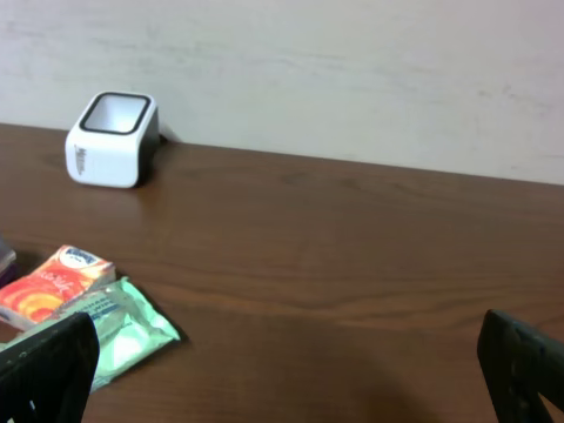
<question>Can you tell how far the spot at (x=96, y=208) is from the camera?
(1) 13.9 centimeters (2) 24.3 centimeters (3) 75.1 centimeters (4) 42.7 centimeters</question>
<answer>4</answer>
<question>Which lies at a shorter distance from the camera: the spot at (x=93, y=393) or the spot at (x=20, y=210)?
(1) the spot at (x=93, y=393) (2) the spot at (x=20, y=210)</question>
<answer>1</answer>
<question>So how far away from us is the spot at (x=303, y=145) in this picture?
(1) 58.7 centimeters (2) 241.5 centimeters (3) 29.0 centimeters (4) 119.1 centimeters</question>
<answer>1</answer>
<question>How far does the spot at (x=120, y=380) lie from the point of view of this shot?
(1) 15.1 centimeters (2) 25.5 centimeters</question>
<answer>2</answer>
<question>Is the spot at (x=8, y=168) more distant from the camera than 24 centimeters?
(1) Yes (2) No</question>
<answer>1</answer>
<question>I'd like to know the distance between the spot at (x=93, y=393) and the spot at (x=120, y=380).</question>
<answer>1.7 centimeters</answer>
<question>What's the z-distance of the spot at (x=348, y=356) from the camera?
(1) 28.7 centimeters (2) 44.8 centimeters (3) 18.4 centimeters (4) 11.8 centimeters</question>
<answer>1</answer>
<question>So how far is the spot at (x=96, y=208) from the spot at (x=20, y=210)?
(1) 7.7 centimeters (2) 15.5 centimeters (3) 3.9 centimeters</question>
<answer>1</answer>
